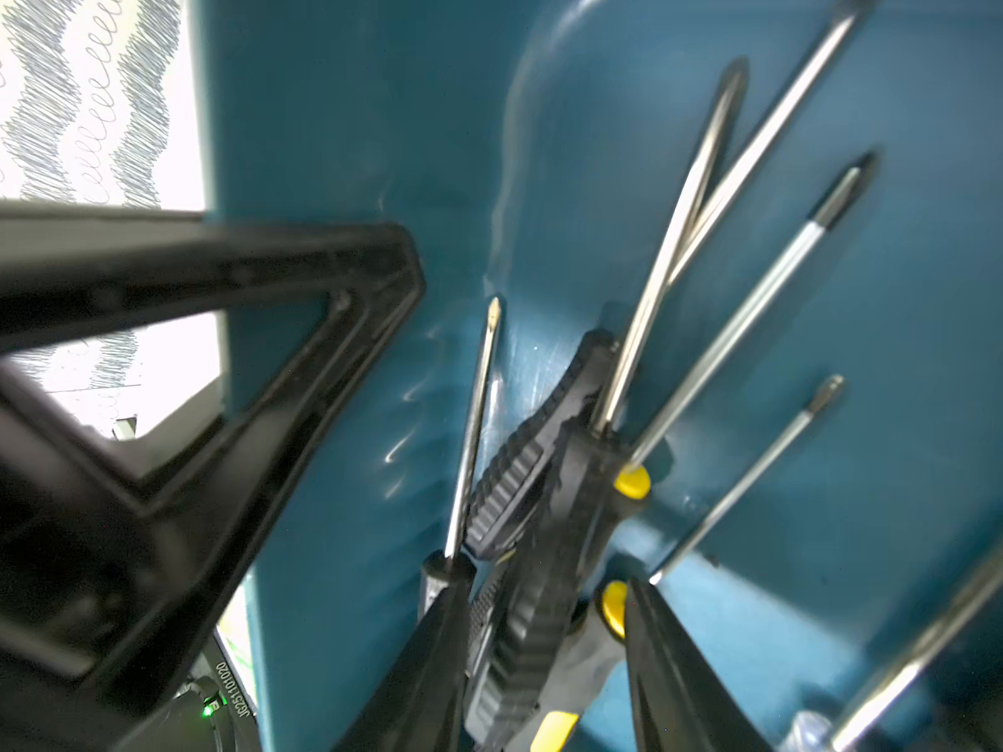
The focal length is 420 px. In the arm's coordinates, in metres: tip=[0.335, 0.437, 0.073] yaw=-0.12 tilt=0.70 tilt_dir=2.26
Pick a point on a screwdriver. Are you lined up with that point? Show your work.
Screwdriver: pixel (545, 605)
Going straight down, the gripper lands at: (543, 610)
Gap right in the image: about 0.000 m
Gap up in the image: about 0.001 m
Image right, in the arm's axes = (cos(yaw), sin(yaw)) = (cos(-0.12), sin(-0.12)) = (0.993, -0.120)
Image up, in the arm's axes = (-sin(yaw), cos(yaw)) = (0.120, 0.993)
Move = gap right * image right + gap up * image up = 0.000 * (0.993, -0.120) + 0.001 * (0.120, 0.993) = (0.000, 0.001) m
New position = tip + move = (0.335, 0.437) + (0.000, 0.001) = (0.335, 0.438) m
Length of the move = sqrt(0.000^2 + 0.001^2) = 0.001 m
Lined up (within 0.02 m)? 0.001 < 0.02, so yes
